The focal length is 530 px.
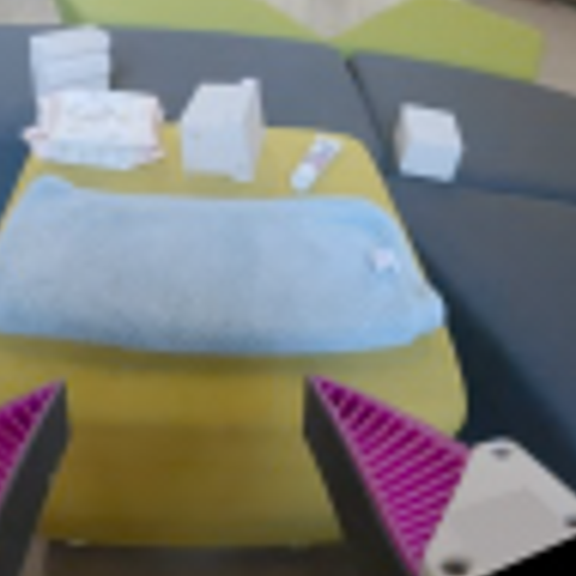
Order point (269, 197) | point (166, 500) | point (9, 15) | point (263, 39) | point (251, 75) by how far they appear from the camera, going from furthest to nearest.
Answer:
1. point (9, 15)
2. point (263, 39)
3. point (251, 75)
4. point (269, 197)
5. point (166, 500)

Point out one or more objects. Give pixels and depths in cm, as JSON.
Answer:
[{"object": "pale blue towel", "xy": [209, 257], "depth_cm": 43.4}, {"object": "yellow table", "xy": [190, 439], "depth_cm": 36.2}]

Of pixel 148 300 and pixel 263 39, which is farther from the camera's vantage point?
pixel 263 39

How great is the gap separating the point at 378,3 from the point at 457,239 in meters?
2.78

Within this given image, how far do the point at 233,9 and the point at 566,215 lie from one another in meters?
0.90

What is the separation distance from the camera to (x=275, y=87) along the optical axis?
84.2 centimetres

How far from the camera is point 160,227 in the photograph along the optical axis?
450 millimetres

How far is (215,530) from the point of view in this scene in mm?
463

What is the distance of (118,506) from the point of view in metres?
0.41

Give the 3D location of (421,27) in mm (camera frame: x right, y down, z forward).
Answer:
(392, -673, 1285)

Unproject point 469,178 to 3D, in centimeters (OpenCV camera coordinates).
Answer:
(27.1, -14.5, 73.4)

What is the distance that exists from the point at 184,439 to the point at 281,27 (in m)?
1.00

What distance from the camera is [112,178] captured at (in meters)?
0.53

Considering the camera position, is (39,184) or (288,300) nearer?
(288,300)

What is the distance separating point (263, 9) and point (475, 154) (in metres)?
0.71

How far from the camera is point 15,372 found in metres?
0.35

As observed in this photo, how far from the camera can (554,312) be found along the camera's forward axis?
1.837ft

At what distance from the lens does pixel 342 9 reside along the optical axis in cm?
263.8
